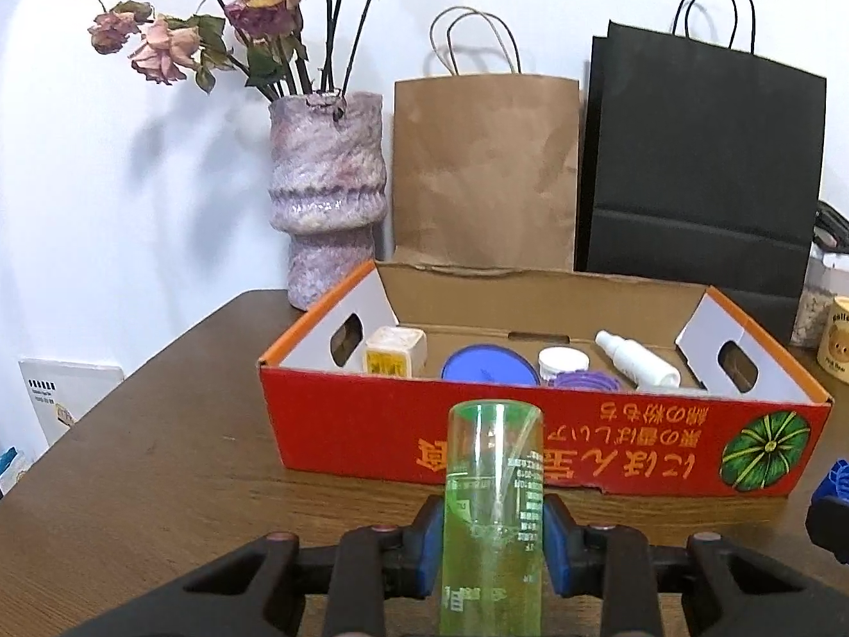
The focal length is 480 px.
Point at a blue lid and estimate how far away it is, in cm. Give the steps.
Location: (478, 363)
Opposite edges: (446, 361), (531, 367)
Span in pixels = √((531 − 446)² + (367 − 361)²) = 85 px
Real span ≈ 5.9 cm
Distance = focal length × real span ÷ span in pixels = 480 × 5.9 ÷ 85 = 33.3 cm
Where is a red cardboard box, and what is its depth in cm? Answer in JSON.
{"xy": [745, 435], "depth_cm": 23.9}
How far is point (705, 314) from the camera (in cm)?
41.6
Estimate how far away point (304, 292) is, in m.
0.493
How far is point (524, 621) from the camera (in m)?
0.124
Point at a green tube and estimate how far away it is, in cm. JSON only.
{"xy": [492, 560], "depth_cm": 12.7}
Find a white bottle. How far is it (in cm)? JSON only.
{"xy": [652, 374], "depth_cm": 35.6}
